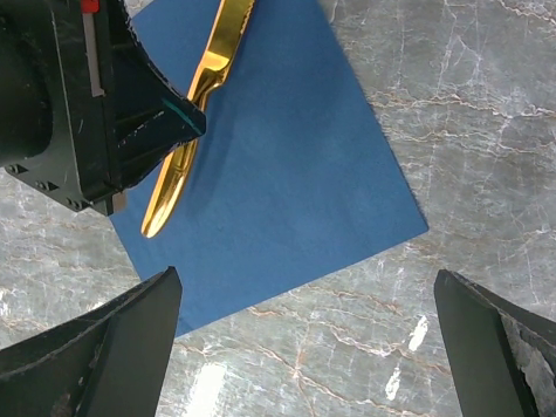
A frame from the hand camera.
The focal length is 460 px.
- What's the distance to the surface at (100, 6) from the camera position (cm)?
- 16.1 centimeters.
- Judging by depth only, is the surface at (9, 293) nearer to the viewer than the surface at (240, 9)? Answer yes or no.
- No.
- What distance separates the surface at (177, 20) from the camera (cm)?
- 29.1 centimeters.
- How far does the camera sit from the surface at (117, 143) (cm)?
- 18.9 centimeters.
